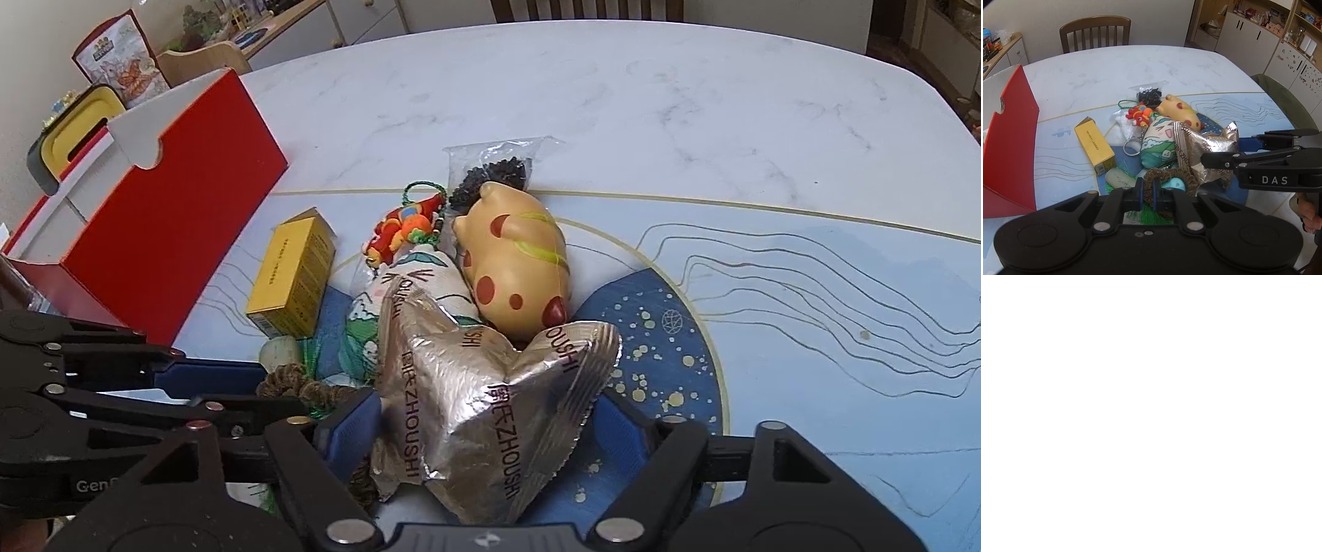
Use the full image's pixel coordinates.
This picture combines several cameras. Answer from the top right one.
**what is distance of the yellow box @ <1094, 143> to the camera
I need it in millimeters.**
~191 millimeters

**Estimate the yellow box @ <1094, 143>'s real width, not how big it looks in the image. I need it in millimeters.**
~30 millimeters

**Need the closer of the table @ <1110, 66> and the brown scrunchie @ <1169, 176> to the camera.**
the brown scrunchie

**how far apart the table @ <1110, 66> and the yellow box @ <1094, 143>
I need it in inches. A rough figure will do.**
~10 inches

